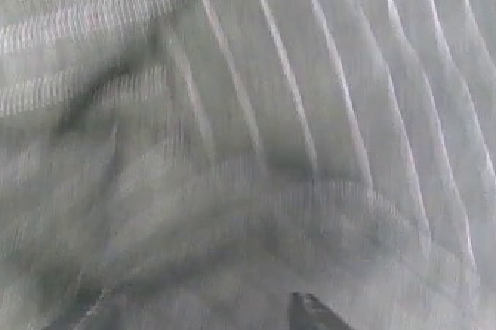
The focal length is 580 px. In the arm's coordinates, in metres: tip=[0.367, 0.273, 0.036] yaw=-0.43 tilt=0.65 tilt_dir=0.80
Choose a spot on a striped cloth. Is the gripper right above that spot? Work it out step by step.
Striped cloth: pixel (208, 101)
Spot straight below the gripper: (197, 300)
Error right in the picture: about 0.004 m
Error up in the picture: about 0.051 m
Picture right, in the arm's axes = (cos(yaw), sin(yaw)) = (cos(-0.43), sin(-0.43)) = (0.909, -0.417)
Picture up, in the arm's axes = (-sin(yaw), cos(yaw)) = (0.417, 0.909)
Move = error right * picture right + error up * picture up = 0.004 * (0.909, -0.417) + 0.051 * (0.417, 0.909) = (0.025, 0.045) m
New position = tip + move = (0.367, 0.273) + (0.025, 0.045) = (0.392, 0.318) m
Distance to move = sqrt(0.025^2 + 0.045^2) = 0.051 m
Lined up (within 0.02 m)? 0.051 >= 0.02, so no
